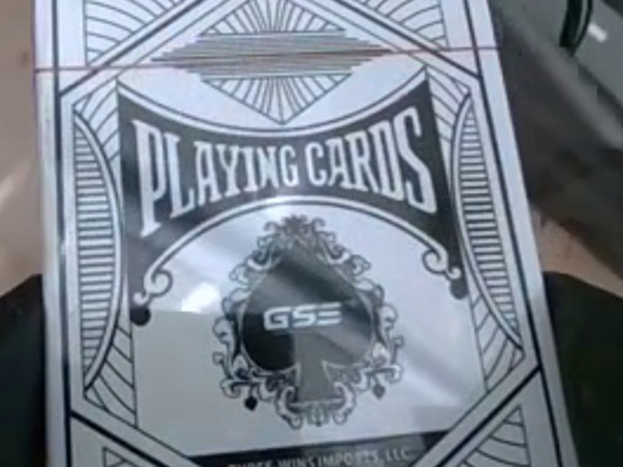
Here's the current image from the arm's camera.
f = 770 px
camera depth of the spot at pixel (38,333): 88 millimetres
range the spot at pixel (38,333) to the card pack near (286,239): 34 millimetres
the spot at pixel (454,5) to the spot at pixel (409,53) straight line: 12 millimetres
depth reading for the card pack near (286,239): 101 millimetres
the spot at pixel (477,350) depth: 103 millimetres
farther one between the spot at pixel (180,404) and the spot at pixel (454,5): the spot at pixel (454,5)
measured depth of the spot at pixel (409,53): 112 millimetres
